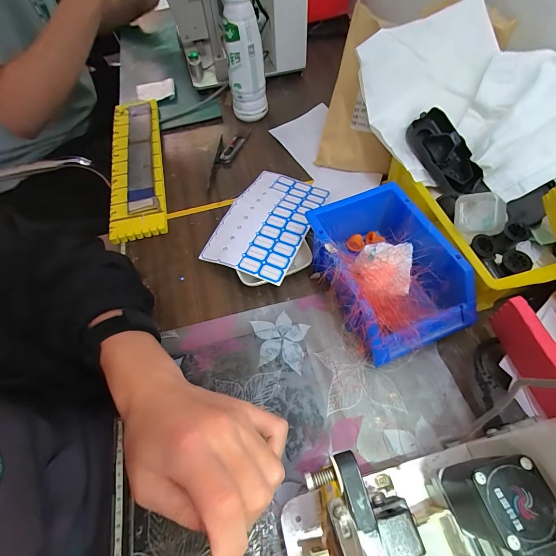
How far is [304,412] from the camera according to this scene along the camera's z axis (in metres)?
0.315

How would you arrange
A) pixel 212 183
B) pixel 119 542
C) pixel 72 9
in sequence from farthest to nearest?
1. pixel 72 9
2. pixel 212 183
3. pixel 119 542

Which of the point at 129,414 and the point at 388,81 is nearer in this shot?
the point at 129,414

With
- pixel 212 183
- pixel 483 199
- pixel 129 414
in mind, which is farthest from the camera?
pixel 212 183

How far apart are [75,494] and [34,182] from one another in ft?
2.087

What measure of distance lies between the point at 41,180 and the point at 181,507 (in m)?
0.766

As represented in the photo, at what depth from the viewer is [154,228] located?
1.467 ft

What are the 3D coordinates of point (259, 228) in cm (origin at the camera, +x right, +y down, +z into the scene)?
(-2.6, -6.7, 41.9)

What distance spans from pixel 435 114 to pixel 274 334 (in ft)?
1.151

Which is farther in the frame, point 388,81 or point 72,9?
point 72,9

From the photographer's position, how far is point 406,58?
380 mm

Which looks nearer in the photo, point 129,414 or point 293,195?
point 129,414

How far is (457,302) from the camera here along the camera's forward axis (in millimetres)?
318

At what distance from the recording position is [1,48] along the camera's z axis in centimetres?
55.8

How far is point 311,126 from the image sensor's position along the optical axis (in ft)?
2.036

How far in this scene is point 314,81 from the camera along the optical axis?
689mm

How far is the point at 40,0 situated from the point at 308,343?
86.3 cm

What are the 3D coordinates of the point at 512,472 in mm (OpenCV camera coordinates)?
(144, 119, 188)

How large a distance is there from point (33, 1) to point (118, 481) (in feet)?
2.881

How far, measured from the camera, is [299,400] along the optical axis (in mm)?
321

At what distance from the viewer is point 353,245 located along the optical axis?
412mm

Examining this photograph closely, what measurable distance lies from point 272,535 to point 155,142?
0.588m

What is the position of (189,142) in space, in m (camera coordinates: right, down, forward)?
(-0.167, -0.255, 0.578)
